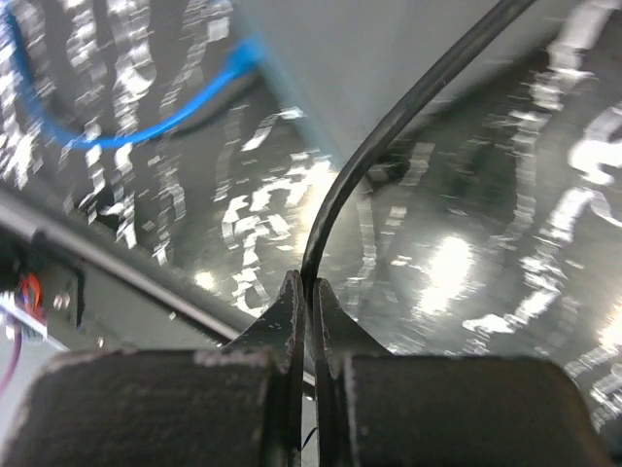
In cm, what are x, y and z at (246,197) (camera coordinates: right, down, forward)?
(-4.6, -2.7, 25.8)

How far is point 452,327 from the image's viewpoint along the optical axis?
0.225 meters

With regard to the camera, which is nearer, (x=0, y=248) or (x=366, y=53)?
(x=366, y=53)

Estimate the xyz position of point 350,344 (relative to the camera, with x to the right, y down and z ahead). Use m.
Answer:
(0.008, 0.023, 0.081)

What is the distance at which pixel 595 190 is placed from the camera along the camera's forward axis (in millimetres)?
177

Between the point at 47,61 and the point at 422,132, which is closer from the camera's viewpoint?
the point at 422,132

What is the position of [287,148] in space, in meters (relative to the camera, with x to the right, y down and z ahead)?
(-0.017, -0.055, 0.235)

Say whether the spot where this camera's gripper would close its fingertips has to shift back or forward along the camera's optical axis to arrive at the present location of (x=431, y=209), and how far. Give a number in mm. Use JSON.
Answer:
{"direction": "forward", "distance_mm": 61}

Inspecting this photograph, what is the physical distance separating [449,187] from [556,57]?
2.88 inches

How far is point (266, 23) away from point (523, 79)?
4.79 inches

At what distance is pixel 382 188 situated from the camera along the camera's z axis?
21.8 cm

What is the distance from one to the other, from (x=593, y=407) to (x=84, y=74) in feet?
1.312

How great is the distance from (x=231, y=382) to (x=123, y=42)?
0.300 metres

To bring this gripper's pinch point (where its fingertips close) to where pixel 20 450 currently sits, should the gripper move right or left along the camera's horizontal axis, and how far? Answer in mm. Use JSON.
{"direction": "left", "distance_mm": 21}

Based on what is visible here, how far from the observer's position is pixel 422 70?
0.152 m

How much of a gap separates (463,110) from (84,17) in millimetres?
269

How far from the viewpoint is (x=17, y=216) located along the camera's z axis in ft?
1.227

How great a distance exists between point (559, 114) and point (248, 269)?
0.676ft

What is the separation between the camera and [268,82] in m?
0.227

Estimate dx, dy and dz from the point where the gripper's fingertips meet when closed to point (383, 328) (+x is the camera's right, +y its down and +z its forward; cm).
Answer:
(4.6, 3.9, 9.5)

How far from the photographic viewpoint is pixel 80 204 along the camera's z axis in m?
0.331

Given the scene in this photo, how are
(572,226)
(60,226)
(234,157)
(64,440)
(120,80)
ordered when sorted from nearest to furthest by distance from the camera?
1. (64,440)
2. (572,226)
3. (234,157)
4. (120,80)
5. (60,226)

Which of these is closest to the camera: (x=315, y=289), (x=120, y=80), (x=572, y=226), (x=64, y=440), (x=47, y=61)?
(x=64, y=440)

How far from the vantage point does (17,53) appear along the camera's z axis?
0.305 meters

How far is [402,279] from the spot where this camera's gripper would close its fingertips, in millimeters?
97

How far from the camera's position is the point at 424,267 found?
0.726 ft

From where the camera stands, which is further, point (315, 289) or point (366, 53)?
point (366, 53)
